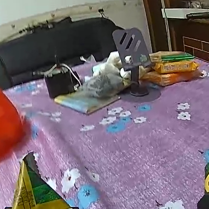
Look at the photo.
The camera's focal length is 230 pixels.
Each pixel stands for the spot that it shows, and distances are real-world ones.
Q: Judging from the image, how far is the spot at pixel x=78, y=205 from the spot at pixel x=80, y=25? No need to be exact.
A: Looks like 1.47 metres.
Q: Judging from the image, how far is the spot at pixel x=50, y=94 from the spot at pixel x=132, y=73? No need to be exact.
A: Looks like 0.18 metres.
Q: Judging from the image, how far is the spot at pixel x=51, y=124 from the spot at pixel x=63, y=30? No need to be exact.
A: Looks like 1.28 metres.
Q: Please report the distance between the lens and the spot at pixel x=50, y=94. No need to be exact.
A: The camera is 0.48 metres from the spot at pixel x=50, y=94.
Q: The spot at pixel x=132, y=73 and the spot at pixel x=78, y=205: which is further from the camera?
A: My answer is the spot at pixel x=132, y=73.
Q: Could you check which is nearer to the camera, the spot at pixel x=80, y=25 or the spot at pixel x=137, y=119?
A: The nearer one is the spot at pixel x=137, y=119.
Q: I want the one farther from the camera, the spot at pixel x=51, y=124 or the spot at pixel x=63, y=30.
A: The spot at pixel x=63, y=30 is more distant.
